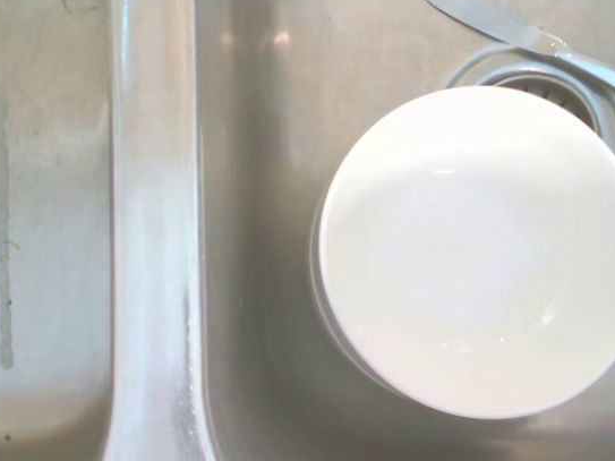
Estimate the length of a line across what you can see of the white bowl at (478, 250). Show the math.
True size ≈ 14.3 cm
Edges: (474, 86), (474, 417)
Size in pixels = 417 − 86 = 331 px
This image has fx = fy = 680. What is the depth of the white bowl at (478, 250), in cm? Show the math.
Depth = focal length × true size ÷ size in pixels = 680 × 14.3 ÷ 331 = 29.4 cm
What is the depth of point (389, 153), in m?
0.307
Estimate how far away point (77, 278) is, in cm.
40.9
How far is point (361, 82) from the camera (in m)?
0.409
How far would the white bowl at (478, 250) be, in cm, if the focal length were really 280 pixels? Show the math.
Depth = focal length × true size ÷ size in pixels = 280 × 14.3 ÷ 331 = 12.1 cm
